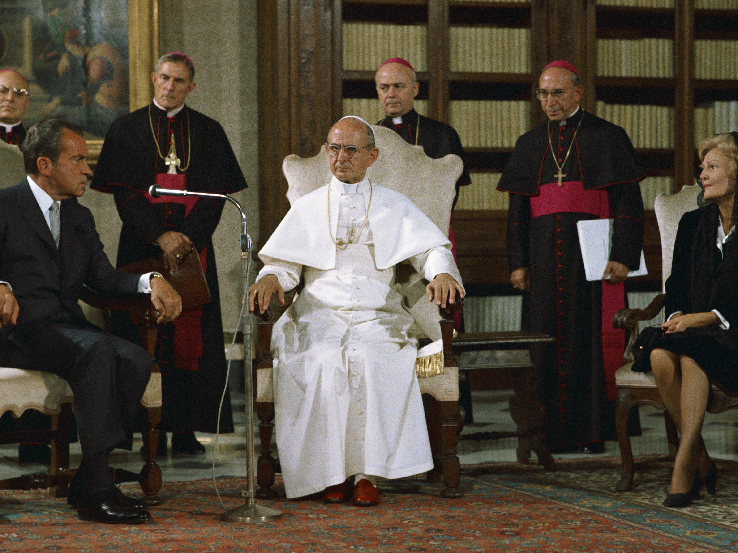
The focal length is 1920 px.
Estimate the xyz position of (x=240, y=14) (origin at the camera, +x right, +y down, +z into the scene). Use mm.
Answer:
(-824, -1689, 12330)

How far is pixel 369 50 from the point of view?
1181 centimetres

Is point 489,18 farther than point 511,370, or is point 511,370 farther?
point 489,18

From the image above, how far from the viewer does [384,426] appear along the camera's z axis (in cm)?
691

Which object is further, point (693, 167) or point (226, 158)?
point (693, 167)

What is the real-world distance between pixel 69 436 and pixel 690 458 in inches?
101

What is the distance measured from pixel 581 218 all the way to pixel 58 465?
9.92 feet

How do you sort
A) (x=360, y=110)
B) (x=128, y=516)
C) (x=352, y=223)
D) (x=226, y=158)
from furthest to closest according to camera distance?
1. (x=360, y=110)
2. (x=226, y=158)
3. (x=352, y=223)
4. (x=128, y=516)

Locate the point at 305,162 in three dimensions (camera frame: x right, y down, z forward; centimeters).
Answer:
(-27, -49, 822)

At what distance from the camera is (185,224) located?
8.78 metres

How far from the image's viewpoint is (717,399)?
22.6ft

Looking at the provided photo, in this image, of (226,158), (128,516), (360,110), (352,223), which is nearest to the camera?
(128,516)

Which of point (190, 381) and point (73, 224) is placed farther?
point (190, 381)

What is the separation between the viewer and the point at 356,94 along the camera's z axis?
12211 millimetres

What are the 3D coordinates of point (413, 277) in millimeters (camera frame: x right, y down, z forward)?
(183, 3, 7892)

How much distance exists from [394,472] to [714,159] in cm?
169

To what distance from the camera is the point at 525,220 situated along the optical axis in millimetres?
9327

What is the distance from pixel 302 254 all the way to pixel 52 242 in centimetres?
119

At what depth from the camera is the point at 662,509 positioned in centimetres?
658

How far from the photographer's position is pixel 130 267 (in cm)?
812

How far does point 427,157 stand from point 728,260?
5.49ft

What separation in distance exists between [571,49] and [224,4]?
2.23 meters

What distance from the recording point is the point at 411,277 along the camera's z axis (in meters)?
7.90
